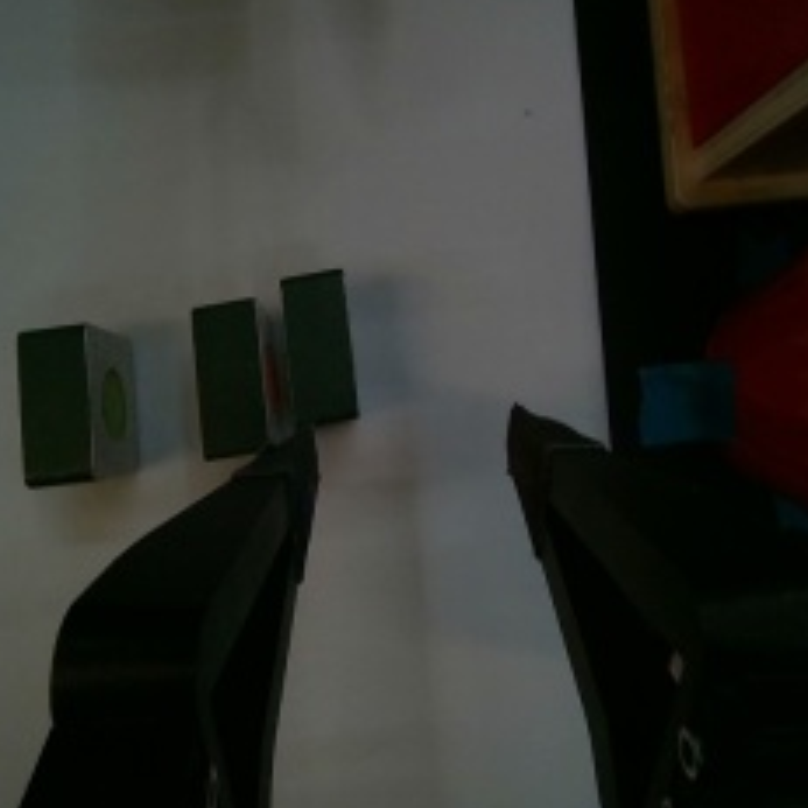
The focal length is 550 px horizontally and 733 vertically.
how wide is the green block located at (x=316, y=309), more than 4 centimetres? No.
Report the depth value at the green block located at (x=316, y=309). 18.1 centimetres.
